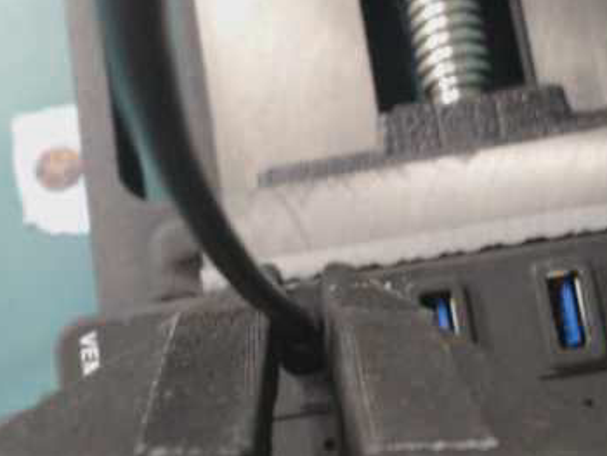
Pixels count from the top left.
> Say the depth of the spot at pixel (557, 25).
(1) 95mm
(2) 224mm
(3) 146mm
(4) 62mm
2
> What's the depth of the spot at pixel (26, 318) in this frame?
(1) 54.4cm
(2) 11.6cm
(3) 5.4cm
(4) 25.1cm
4
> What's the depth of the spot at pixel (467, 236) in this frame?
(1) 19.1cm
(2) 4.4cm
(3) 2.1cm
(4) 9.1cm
1
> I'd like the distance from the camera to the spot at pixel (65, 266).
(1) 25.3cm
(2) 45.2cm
1
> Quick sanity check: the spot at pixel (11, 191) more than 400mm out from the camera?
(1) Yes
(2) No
2
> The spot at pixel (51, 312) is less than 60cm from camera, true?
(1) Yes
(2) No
1
